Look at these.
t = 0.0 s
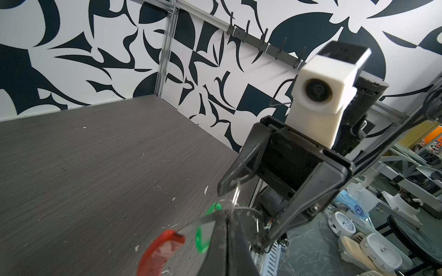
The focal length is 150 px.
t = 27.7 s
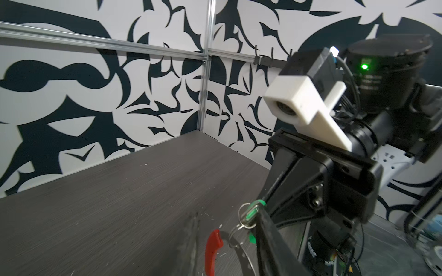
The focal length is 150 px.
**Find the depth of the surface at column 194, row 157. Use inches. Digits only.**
29

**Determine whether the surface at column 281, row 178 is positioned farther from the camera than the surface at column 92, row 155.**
No.

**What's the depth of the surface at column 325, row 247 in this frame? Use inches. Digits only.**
16

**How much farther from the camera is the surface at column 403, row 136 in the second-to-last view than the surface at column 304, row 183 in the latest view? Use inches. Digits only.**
15

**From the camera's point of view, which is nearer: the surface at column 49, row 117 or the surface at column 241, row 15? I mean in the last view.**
surface at column 49, row 117

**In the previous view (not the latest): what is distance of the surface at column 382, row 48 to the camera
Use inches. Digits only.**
20

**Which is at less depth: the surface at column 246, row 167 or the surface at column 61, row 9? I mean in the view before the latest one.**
surface at column 246, row 167

